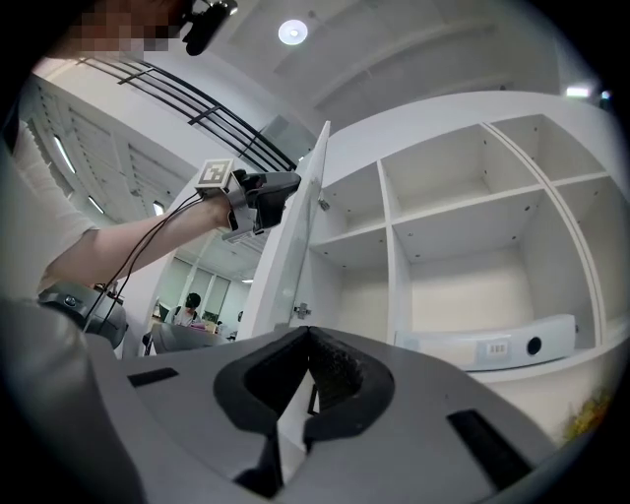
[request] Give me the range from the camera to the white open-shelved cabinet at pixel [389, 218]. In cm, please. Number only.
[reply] 34.2
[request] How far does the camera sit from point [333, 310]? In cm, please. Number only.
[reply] 55.5
